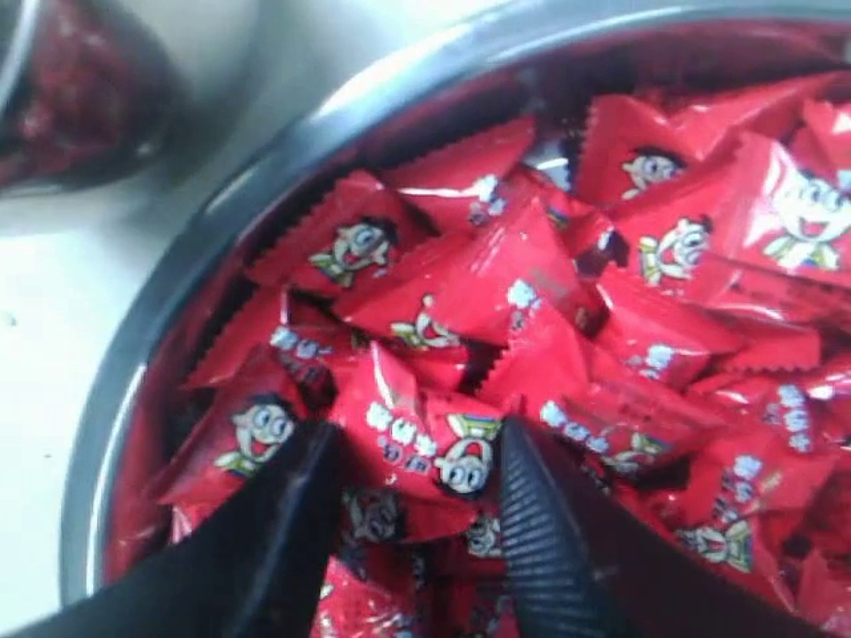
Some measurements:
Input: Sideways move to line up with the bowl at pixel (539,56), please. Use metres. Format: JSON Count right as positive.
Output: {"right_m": 0.019}
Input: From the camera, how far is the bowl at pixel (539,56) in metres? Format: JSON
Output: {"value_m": 0.103}
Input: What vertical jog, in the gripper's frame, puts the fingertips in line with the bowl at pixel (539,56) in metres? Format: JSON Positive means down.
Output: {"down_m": -0.070}
